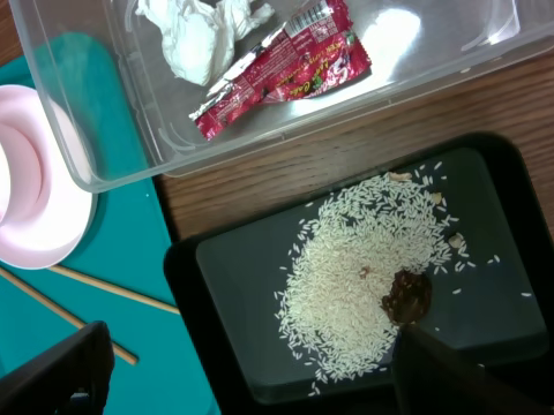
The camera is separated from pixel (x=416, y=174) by 28.9 centimetres.
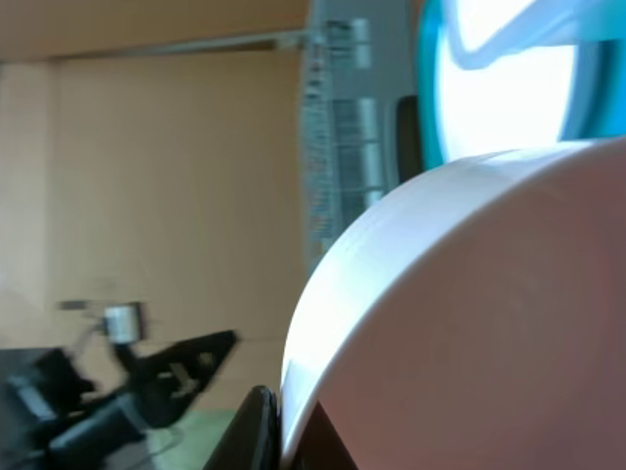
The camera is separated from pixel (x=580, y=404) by 14.5 centimetres.
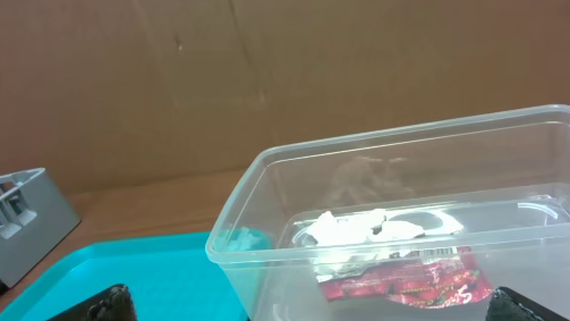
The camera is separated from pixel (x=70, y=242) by 58.1 centimetres.
